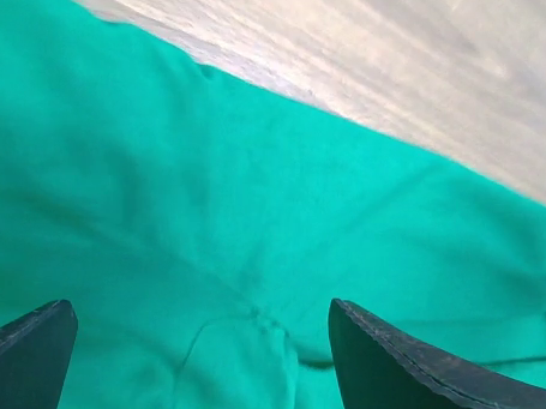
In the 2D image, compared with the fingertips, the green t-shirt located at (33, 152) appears higher.
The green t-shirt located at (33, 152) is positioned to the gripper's left.
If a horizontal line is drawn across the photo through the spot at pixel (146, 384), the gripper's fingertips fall above it.
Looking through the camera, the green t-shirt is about 0.171 m away.
